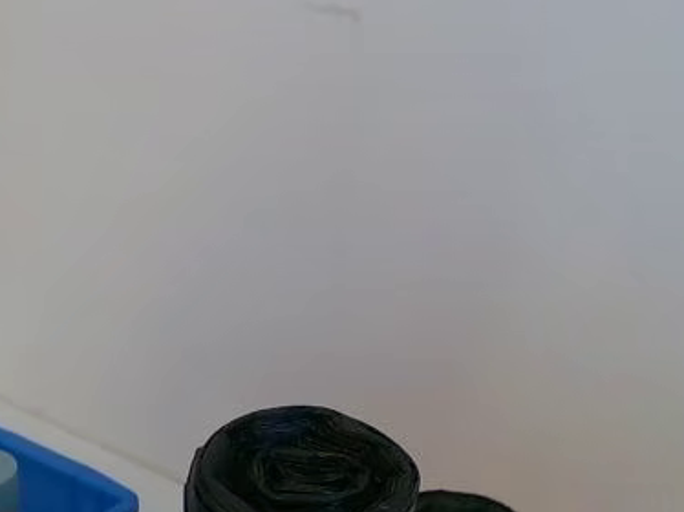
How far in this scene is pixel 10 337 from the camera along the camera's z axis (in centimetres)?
61.8

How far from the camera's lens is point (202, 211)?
0.482 metres

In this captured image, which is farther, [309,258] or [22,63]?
[22,63]

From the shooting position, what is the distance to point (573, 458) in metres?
0.390

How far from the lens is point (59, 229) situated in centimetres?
55.6

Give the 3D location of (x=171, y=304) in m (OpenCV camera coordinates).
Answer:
(-0.124, 0.035, 0.512)

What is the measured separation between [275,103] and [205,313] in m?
0.154

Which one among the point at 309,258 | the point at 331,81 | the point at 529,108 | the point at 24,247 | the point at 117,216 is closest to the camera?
the point at 529,108

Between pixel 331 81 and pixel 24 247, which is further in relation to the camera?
pixel 24 247

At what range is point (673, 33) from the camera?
0.336 m

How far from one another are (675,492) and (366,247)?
0.676 feet

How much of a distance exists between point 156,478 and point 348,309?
22.9 cm

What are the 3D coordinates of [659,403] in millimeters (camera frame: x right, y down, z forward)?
(156, 73, 365)

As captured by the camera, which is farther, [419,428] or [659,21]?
[419,428]

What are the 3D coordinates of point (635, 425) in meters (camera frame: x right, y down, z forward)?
(0.148, 0.086, 0.372)

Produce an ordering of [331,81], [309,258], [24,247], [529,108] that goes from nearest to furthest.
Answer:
[529,108] → [331,81] → [309,258] → [24,247]

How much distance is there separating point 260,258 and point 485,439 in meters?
0.178

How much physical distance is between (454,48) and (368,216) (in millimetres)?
101

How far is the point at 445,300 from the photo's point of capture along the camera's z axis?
410mm

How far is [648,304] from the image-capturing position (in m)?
0.359

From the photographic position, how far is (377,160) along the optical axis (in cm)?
41.5

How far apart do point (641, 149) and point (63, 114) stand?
0.393m

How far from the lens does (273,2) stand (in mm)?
430
